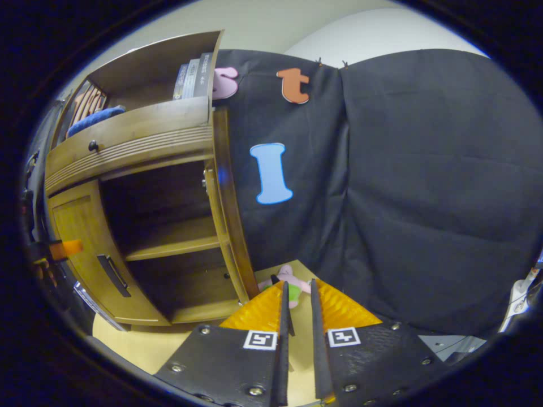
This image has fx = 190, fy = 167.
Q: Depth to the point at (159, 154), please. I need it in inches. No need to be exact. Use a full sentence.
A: The point at (159, 154) is at a depth of 12 inches.
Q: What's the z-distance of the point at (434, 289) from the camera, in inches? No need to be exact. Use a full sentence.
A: Measured from the camera, the point at (434, 289) is 19 inches away.
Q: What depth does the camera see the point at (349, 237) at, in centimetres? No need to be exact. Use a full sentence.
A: The depth of the point at (349, 237) is 100 centimetres.
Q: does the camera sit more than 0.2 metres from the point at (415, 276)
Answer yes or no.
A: yes
